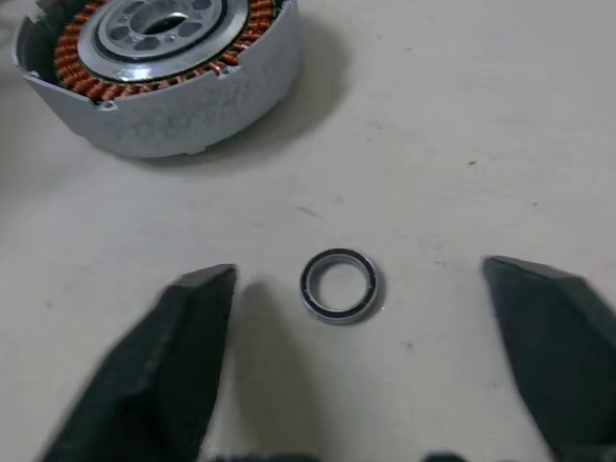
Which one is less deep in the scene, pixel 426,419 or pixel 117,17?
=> pixel 426,419
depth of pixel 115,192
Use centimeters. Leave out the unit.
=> 14.2
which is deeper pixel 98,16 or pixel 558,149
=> pixel 98,16
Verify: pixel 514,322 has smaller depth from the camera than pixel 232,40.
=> Yes
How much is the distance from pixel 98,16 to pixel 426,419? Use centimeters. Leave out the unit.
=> 16.9
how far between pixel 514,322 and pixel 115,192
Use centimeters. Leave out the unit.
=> 12.6
